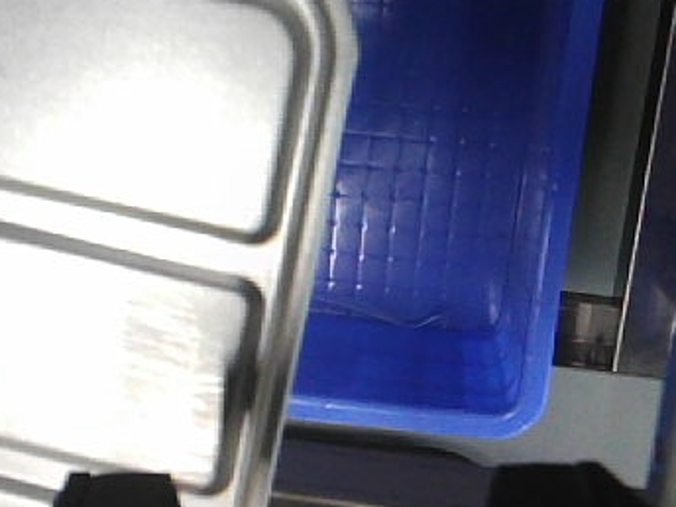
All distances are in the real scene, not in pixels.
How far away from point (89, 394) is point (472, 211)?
525mm

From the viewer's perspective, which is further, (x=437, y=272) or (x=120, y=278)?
(x=437, y=272)

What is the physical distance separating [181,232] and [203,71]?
2.5cm

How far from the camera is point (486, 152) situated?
0.653m

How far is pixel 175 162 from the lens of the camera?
0.484 feet

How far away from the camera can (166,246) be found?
5.91 inches

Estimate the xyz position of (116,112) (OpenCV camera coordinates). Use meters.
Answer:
(-0.034, -0.021, 0.147)

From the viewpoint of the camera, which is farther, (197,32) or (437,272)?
(437,272)

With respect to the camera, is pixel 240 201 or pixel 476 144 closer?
pixel 240 201

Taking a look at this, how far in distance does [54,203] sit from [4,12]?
29 millimetres

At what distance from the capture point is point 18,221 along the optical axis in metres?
0.152

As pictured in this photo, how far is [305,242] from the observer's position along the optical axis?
0.148 metres

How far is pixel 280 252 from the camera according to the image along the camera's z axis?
0.486 ft

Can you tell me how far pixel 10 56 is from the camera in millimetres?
147

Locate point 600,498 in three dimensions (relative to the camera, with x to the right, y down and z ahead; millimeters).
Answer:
(26, 25, 98)

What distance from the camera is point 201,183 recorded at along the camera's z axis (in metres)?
0.148

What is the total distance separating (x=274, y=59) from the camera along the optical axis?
0.470ft

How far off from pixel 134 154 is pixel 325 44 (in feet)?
0.110

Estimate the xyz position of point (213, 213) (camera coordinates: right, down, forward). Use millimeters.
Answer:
(-19, -6, 148)
